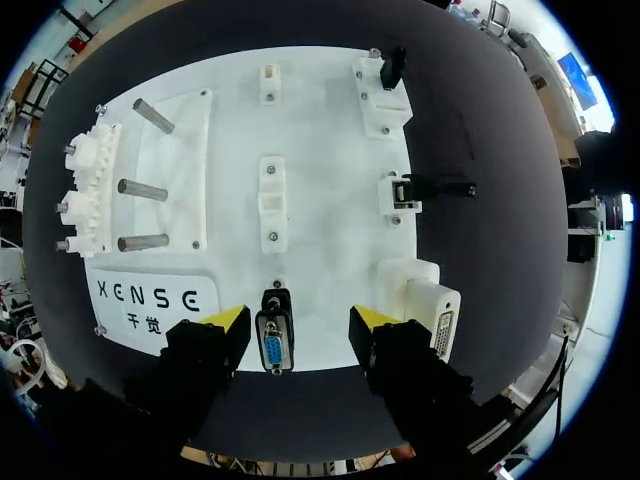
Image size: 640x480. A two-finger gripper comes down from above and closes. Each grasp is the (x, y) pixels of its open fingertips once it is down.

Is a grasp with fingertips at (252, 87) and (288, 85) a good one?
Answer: Yes

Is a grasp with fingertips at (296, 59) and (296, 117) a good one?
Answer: No

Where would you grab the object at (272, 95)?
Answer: [[246, 88], [295, 83]]

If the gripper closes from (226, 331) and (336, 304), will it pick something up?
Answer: Yes

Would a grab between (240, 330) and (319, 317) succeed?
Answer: Yes

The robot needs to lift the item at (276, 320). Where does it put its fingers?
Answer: [[245, 322], [312, 317]]

